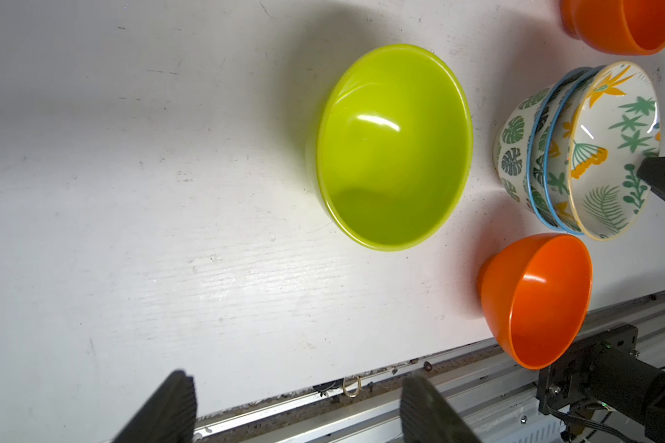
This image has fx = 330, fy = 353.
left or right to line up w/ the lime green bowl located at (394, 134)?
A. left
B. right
B
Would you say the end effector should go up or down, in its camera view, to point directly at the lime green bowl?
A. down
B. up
B
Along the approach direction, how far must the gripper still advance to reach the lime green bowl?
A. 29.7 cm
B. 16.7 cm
B
